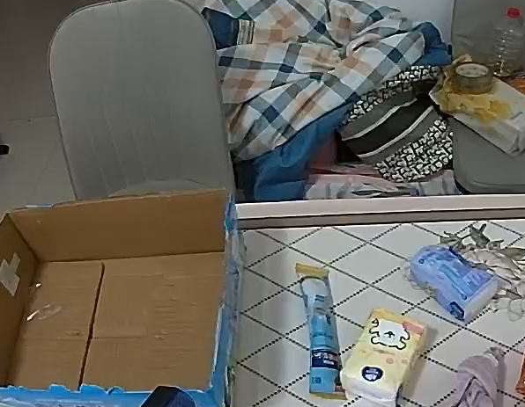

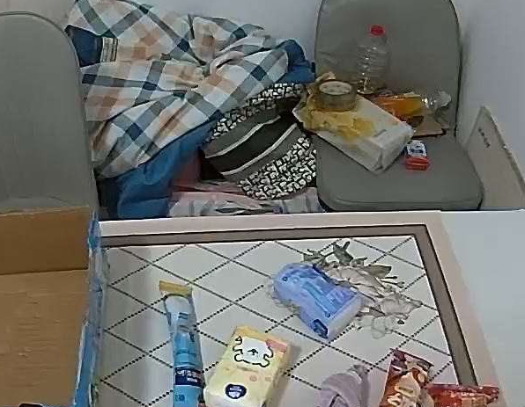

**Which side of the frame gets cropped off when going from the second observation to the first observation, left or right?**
right

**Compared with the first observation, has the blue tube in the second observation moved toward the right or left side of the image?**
left

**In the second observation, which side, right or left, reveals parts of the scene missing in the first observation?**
right

